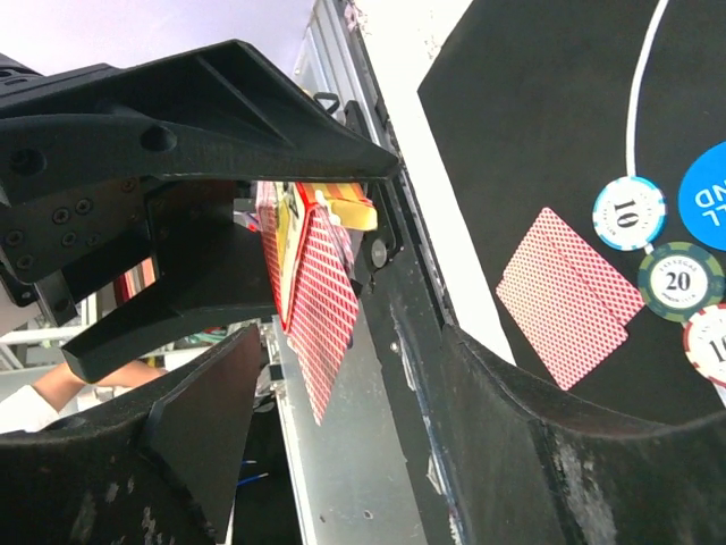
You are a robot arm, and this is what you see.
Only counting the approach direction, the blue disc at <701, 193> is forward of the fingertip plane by 8.0 cm.
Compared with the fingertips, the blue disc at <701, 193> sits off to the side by 16.3 cm right.
